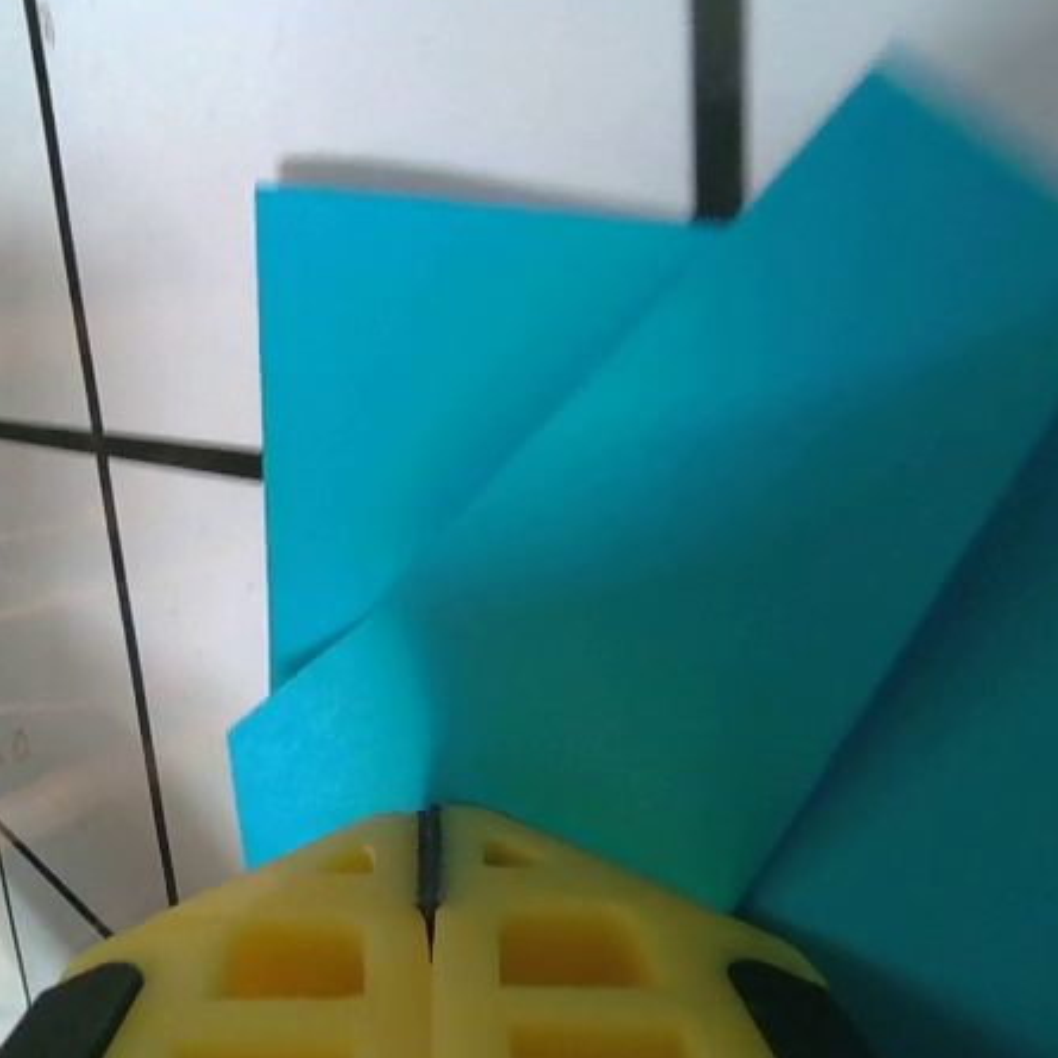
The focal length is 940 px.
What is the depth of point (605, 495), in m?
0.07
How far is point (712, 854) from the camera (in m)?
0.07
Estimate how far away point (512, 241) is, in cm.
7.2
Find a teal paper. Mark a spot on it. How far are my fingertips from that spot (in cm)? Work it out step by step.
Where the fingertips would meet: pixel (431, 863), depth ~ 9.3 cm
Teal paper: pixel (652, 626), depth ~ 6.8 cm
Forward = object depth - fingertip depth = 6.8 - 9.3 = -2.5 cm
Right of the fingertips ~ 1.5 cm
Down from the fingertips ~ -2.6 cm
Straight-line distance = sqrt(forward**2 + right**2 + down**2) = sqrt((-2.5)**2 + 1.5**2 + (-2.6)**2) = 3.9 cm
